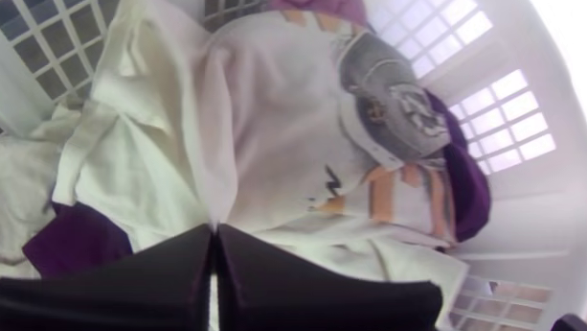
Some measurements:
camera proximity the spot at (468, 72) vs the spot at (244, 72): the spot at (244, 72)
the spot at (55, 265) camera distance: 16.8 cm
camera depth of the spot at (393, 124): 21.8 cm
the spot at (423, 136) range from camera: 22.6 cm
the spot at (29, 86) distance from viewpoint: 16.9 cm
